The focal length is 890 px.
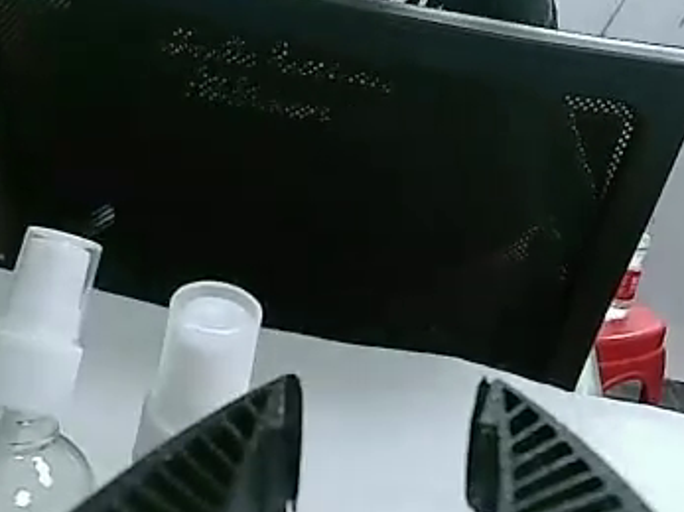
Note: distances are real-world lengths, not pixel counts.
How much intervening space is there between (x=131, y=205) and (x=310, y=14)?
20.6 cm

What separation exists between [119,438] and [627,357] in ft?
4.041

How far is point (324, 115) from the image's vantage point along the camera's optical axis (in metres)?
0.568

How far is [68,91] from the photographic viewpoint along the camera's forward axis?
0.607 meters

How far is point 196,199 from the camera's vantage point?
0.627m

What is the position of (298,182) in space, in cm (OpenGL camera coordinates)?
(-2.9, 5.0, -60.4)

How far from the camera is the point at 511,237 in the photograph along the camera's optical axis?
0.604 meters

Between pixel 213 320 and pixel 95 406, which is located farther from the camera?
pixel 95 406

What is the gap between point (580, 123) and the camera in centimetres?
54.2

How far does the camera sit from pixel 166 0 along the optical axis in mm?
542

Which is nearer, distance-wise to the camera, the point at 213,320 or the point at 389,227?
the point at 213,320

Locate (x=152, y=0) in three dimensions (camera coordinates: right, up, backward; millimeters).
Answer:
(-115, 155, -545)

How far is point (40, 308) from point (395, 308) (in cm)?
45.2

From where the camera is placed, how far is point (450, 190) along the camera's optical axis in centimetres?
58.8

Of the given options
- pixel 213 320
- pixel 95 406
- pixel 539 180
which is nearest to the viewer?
pixel 213 320

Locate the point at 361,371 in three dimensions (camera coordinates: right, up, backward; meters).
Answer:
(0.010, -0.061, -0.468)

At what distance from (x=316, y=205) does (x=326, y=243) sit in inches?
1.22

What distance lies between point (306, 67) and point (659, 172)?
23.6 centimetres

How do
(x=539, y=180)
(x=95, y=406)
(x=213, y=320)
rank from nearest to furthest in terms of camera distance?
(x=213, y=320) < (x=95, y=406) < (x=539, y=180)

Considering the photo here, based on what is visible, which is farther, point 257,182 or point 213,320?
point 257,182

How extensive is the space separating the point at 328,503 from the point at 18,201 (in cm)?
41.1

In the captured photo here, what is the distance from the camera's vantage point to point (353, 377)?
0.463 m

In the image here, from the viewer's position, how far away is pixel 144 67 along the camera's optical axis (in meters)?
0.573
